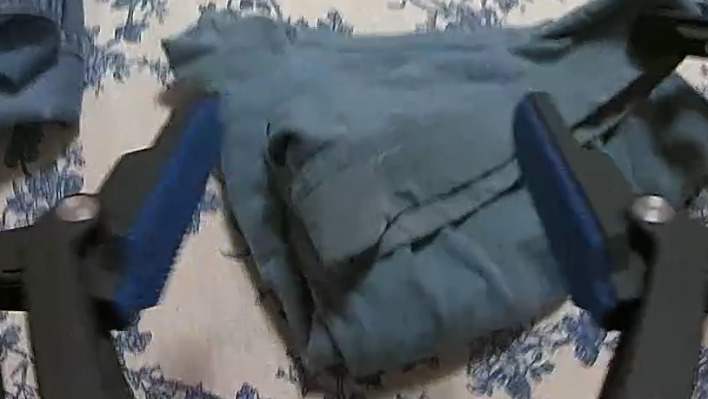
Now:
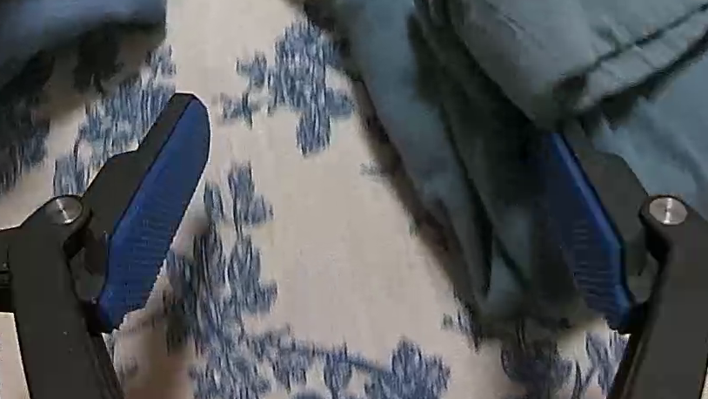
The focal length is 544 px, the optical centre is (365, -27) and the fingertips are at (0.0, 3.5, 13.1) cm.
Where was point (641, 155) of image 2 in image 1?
[443, 272]
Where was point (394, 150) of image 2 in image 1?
[245, 241]
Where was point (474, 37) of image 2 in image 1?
[297, 198]
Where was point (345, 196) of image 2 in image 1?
[208, 272]
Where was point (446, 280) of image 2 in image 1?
[281, 341]
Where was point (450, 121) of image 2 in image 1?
[288, 225]
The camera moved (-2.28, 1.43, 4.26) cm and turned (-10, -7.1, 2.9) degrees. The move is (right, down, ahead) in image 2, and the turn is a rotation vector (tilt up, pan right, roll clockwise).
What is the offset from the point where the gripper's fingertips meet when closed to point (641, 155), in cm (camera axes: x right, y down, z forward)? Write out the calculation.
Same point in image 1: (443, 272)
Lens distortion: too large to triangulate
Depth by eye ≈ 11.9 cm
Right of the camera ≈ 7.0 cm
Down from the camera ≈ 4.6 cm
Offset = (right, down, depth) - fingertips = (7.0, 4.6, 11.9) - (0.0, 3.5, 13.1) = (7.0, 1.1, -1.2) cm
Would the fingertips close on that exact spot? no
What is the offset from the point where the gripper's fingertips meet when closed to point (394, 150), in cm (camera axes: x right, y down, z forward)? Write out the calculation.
Same point in image 1: (245, 241)
Lens distortion: too large to triangulate
Depth by eye ≈ 14.4 cm
Right of the camera ≈ 0.8 cm
Down from the camera ≈ 4.9 cm
Offset = (right, down, depth) - fingertips = (0.8, 4.9, 14.4) - (0.0, 3.5, 13.1) = (0.8, 1.4, 1.3) cm
Would the fingertips close on that exact spot? maybe
